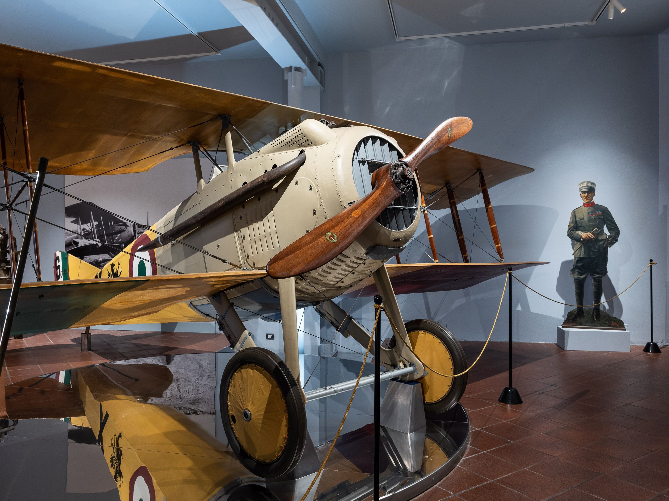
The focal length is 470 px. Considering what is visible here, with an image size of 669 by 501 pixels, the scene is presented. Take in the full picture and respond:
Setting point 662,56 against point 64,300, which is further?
point 662,56

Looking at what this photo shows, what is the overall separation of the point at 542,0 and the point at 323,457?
7182 mm

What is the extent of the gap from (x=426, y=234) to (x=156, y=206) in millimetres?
5017

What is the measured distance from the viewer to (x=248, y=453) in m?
3.00

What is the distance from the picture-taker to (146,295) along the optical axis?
9.97ft

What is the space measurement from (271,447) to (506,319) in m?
6.47

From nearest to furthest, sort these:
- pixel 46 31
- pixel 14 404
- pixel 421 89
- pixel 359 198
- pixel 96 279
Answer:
pixel 96 279 < pixel 359 198 < pixel 14 404 < pixel 46 31 < pixel 421 89

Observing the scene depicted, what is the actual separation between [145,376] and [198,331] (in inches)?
152

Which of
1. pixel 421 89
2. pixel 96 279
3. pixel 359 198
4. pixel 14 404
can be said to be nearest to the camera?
pixel 96 279

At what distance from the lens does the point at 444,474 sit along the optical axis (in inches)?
125

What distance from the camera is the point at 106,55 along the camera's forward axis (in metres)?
8.00

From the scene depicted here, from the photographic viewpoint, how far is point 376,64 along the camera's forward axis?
8754 millimetres

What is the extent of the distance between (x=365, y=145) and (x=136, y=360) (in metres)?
4.69

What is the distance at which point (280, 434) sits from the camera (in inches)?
112

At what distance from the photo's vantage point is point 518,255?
27.9 feet

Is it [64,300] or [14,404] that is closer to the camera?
[64,300]

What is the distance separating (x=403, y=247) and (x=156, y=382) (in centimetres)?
337

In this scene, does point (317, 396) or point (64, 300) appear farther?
point (317, 396)

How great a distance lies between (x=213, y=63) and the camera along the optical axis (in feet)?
28.4

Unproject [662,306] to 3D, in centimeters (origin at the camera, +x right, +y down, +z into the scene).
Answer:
(549, 94, 805)

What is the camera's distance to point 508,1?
281 inches

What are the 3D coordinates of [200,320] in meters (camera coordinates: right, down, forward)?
(-1.53, 0.80, 5.32)

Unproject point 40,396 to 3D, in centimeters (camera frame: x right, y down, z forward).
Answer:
(-285, 142, 448)
